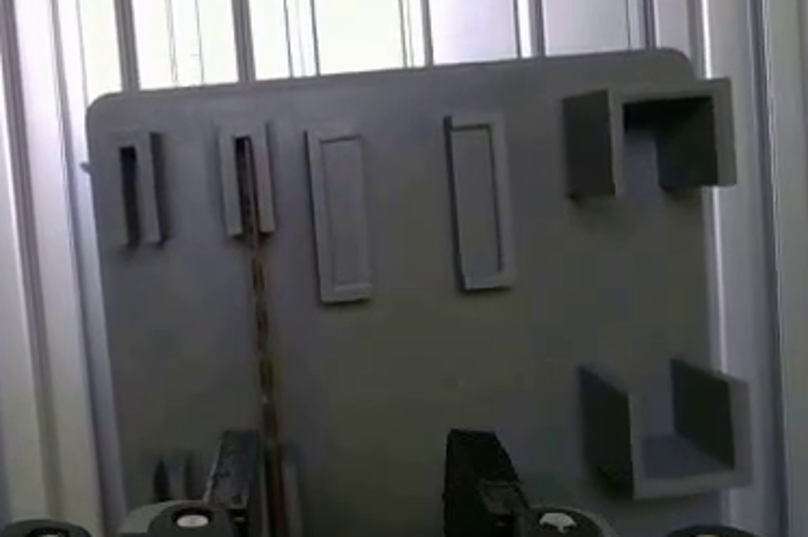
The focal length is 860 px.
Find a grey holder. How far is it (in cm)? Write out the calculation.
Location: (702, 455)
Endpoints: (583, 437), (747, 421)
Span in pixels = √((747 - 583)² + (437 - 421)²) = 165 px
Physical span ≈ 5.1 cm
Depth = focal length · physical span / span in pixels = 860 · 5.1 / 165 = 26.6 cm
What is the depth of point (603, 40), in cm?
29.5
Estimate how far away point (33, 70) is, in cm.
29.0
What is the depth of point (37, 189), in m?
0.291
